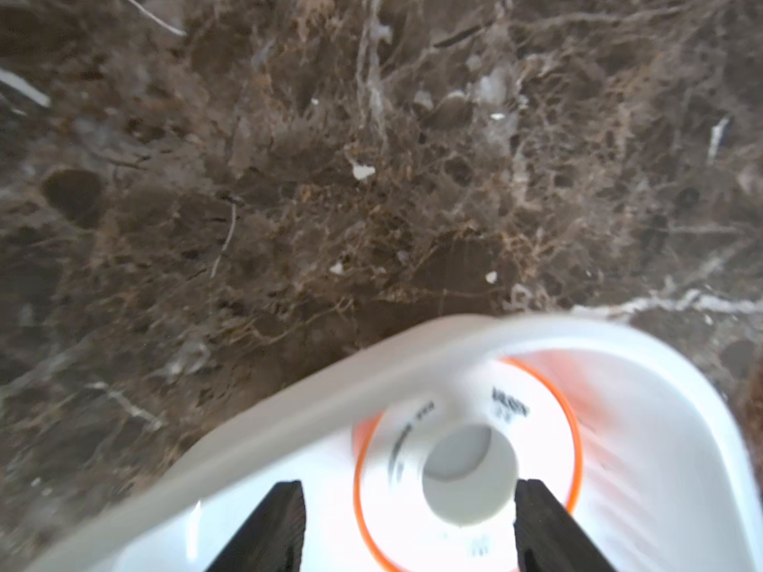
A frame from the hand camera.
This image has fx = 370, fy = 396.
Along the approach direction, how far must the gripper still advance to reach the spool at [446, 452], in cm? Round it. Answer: 2
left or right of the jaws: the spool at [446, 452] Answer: right
